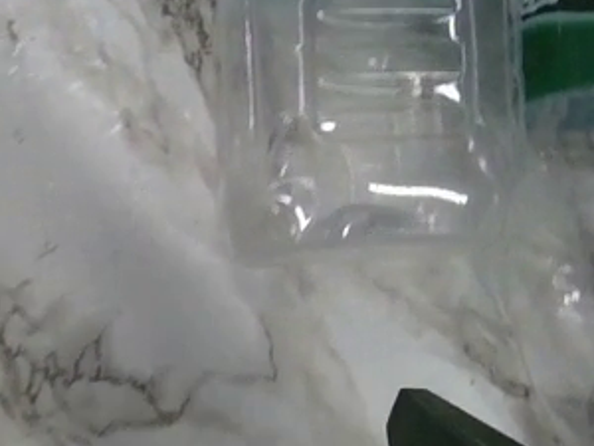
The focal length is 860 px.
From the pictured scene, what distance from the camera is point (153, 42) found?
23.3cm

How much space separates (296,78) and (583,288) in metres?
0.105

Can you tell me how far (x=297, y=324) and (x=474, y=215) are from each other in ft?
0.221

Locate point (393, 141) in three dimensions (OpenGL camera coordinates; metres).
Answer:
(0.018, 0.016, -0.176)

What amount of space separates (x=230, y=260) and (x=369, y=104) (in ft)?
0.226

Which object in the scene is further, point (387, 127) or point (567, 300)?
point (567, 300)

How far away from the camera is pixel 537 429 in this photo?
23.2 cm

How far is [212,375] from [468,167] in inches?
3.49

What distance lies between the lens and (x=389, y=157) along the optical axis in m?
0.176

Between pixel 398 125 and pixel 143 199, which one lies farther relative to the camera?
pixel 143 199

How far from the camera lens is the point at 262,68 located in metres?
0.184

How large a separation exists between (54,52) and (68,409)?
96 mm

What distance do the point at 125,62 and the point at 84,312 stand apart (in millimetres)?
68

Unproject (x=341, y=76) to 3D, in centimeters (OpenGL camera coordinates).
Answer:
(0.8, 2.9, -17.7)

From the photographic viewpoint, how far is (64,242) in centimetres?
22.3

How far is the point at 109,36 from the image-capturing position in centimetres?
23.1

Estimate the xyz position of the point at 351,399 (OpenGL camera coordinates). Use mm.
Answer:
(14, -47, -227)

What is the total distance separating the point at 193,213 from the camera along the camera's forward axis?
228 millimetres

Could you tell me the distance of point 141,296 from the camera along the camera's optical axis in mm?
224

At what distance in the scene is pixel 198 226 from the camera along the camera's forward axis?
228mm
